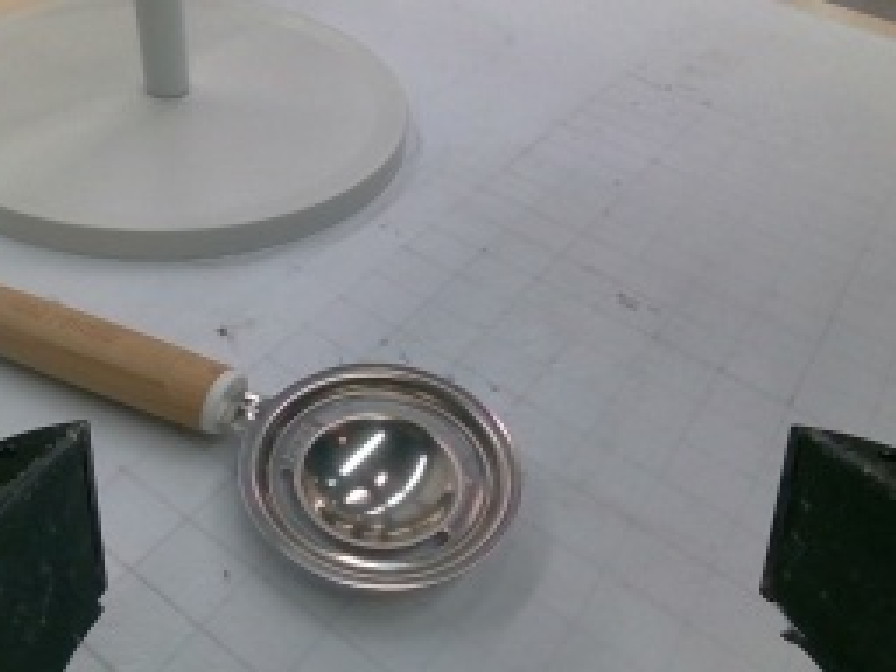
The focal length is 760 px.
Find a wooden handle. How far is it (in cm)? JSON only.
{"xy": [131, 369], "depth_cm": 20.8}
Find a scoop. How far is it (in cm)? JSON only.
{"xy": [379, 477], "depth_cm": 20.0}
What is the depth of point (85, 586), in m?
0.094
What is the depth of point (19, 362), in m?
0.220
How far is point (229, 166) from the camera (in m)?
0.293
